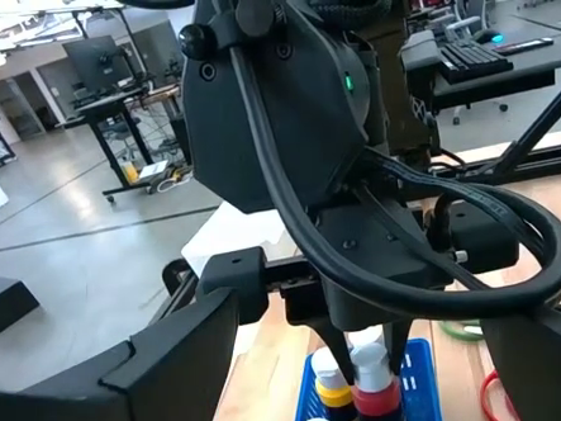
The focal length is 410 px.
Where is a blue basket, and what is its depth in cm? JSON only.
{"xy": [419, 392], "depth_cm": 36.0}
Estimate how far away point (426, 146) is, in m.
0.68
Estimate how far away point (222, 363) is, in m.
0.10
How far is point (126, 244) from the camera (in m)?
3.41
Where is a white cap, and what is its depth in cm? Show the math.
Pixel: (369, 355)
Opposite edges: (366, 343), (376, 390)
Size in pixels = sqrt((376 - 366)**2 + (390 - 343)**2) = 48 px
True size ~ 3.1 cm
Depth = focal length * true size / size in pixels = 410 * 3.1 / 48 = 26.5 cm
